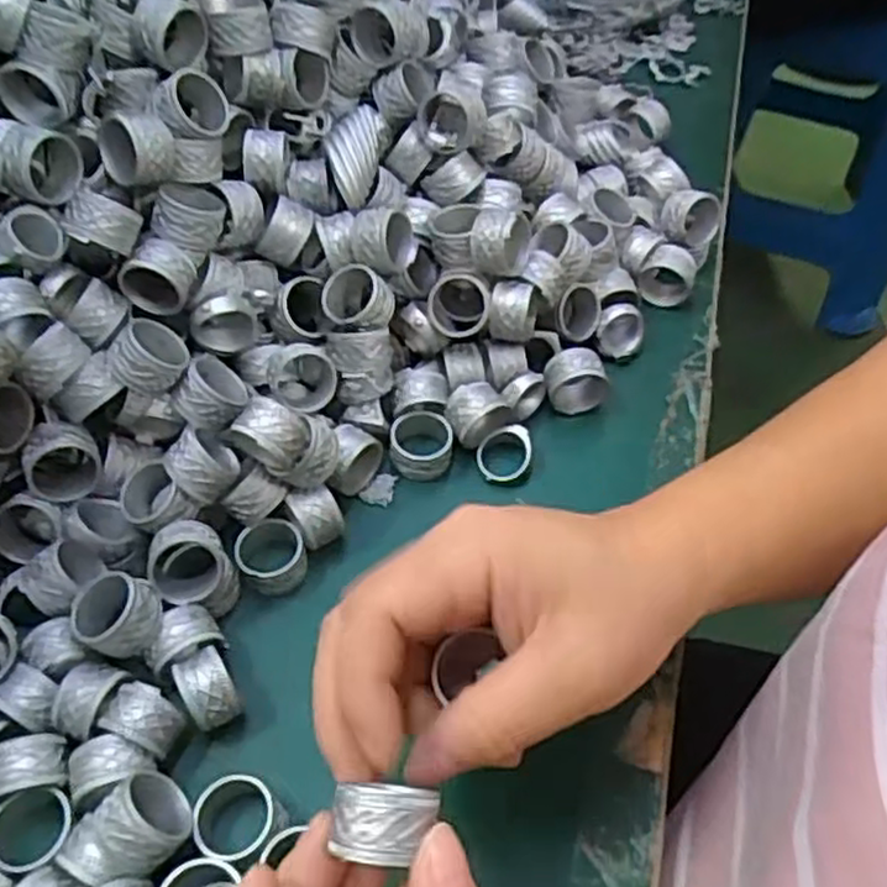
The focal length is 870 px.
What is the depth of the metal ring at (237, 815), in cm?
29.3
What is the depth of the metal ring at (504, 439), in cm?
38.6
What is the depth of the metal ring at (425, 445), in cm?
38.7
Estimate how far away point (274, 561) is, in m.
0.346
